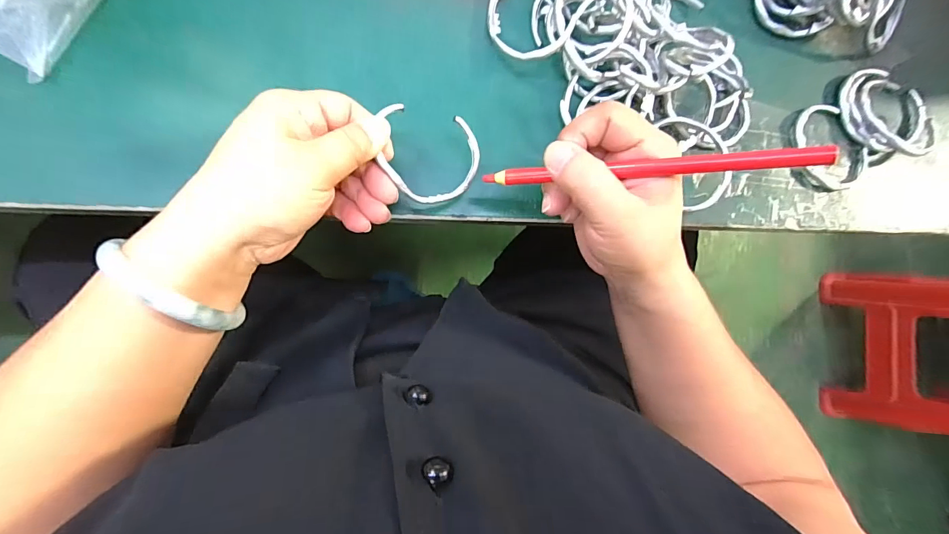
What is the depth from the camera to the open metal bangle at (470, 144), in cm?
24.6
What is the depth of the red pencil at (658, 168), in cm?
21.1
